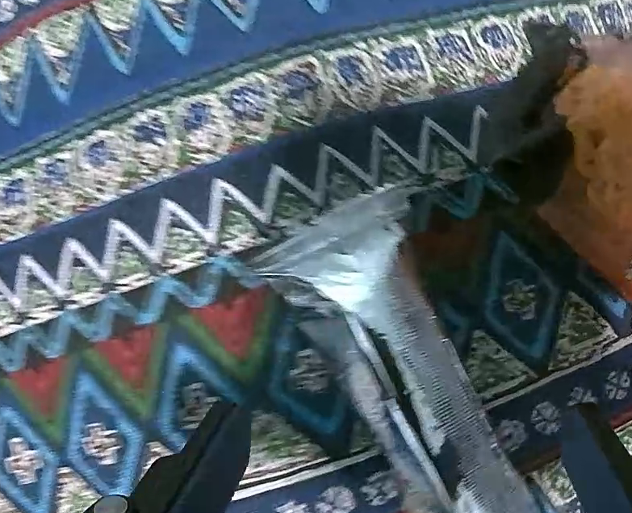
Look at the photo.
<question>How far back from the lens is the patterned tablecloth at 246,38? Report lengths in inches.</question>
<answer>About 6.2 in.</answer>
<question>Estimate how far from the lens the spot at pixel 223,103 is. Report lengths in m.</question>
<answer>About 0.157 m.</answer>
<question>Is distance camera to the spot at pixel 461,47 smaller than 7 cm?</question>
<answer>No.</answer>
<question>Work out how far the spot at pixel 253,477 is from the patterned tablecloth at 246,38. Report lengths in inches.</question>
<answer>About 5.6 in.</answer>
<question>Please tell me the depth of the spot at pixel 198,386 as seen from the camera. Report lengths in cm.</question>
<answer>About 14.5 cm.</answer>
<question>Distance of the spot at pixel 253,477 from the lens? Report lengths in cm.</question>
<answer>About 14.1 cm.</answer>
